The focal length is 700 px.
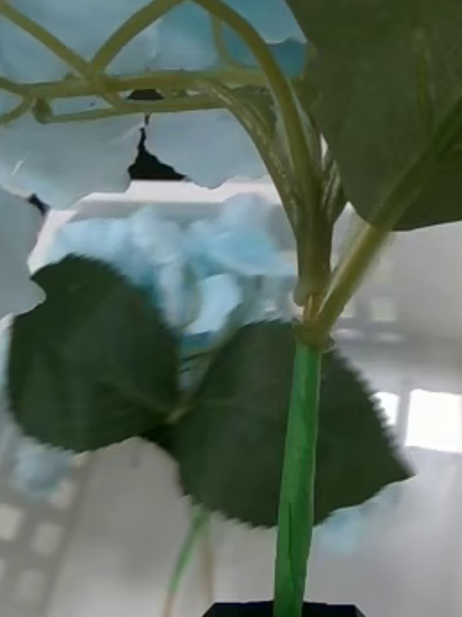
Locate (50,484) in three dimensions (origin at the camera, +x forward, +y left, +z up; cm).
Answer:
(40.3, 9.9, -9.7)

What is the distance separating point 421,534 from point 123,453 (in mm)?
183

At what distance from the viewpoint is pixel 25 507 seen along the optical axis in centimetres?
38.6

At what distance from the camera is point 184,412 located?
299 millimetres

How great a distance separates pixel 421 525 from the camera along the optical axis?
37.4cm

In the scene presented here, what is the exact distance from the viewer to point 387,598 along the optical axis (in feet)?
1.183

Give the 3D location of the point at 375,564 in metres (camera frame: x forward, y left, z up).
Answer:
(0.370, -0.077, -0.135)

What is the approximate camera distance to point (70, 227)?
1.297 ft

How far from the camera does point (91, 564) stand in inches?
16.16

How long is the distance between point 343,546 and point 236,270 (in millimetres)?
160

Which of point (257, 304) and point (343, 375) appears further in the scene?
point (257, 304)

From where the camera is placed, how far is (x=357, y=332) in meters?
0.432

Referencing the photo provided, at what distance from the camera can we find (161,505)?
41.7 centimetres

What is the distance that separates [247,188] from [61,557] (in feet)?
0.771

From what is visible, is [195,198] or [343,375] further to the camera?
[195,198]

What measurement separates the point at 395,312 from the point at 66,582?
243 millimetres

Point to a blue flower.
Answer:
(25, 63)
